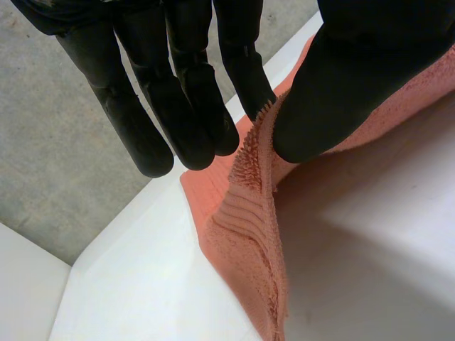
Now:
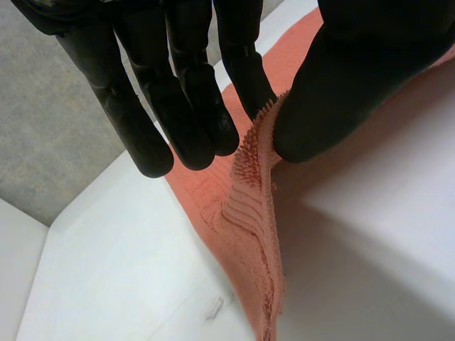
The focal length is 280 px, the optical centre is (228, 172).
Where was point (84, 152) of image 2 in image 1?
[107, 188]
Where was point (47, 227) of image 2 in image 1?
[70, 266]
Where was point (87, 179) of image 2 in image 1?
[110, 215]
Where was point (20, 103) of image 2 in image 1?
[47, 142]
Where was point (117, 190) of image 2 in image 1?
[139, 227]
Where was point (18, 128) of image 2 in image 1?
[44, 167]
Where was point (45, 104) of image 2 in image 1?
[70, 142]
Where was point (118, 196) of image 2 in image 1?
[139, 233]
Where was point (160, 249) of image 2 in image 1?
[184, 298]
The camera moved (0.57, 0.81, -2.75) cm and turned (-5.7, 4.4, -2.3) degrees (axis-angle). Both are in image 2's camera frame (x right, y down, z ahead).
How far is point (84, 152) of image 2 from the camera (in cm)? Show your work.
In image 1: (107, 188)
Lens distortion: small
With the camera's turn undone = (107, 188) rotated by (5.7, -4.4, 2.3) degrees = (81, 155)
Parallax in x = 81 - 84 = -3 px, too small to triangulate
Estimated depth ≈ 65.2 cm
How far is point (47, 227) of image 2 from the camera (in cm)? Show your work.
In image 1: (70, 266)
Lens distortion: small
With the camera's turn undone = (70, 266) rotated by (5.7, -4.4, 2.3) degrees = (42, 233)
Parallax in y = 233 - 227 = 6 px, too small to triangulate
Estimated depth ≈ 63.9 cm
